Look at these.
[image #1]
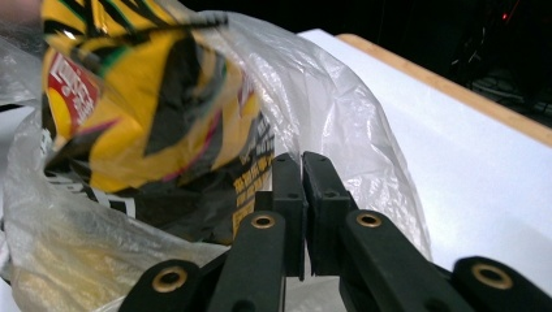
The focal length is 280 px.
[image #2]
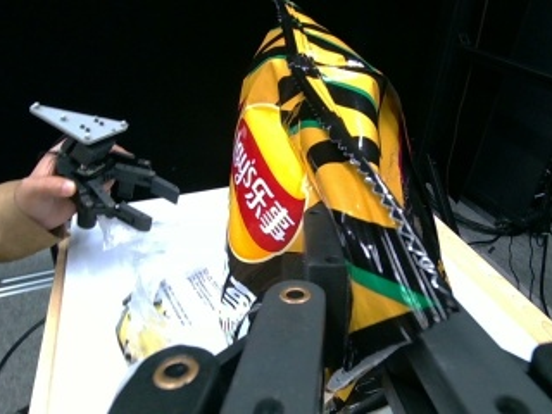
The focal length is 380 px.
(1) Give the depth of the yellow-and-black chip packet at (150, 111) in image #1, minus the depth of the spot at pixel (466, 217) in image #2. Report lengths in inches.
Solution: -62.7
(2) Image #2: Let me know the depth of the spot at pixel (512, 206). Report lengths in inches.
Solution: 61.3
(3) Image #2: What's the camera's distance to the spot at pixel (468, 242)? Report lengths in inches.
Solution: 62.2
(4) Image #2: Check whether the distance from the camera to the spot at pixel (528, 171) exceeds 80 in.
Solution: no
